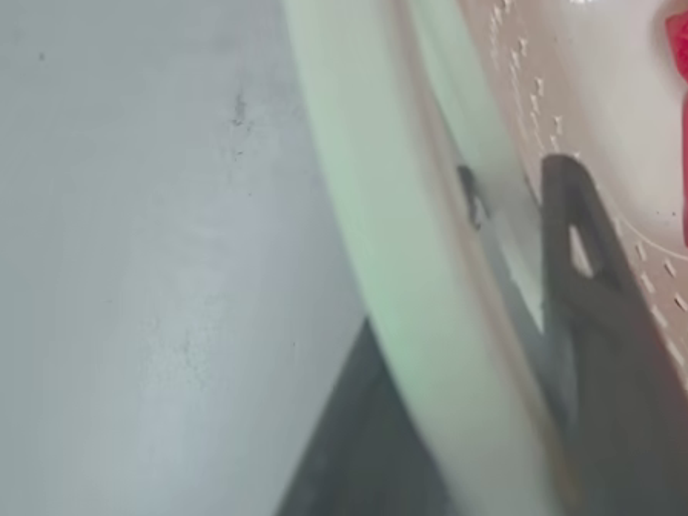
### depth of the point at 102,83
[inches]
21.0

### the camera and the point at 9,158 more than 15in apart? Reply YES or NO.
YES

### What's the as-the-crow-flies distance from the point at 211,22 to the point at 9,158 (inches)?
6.5

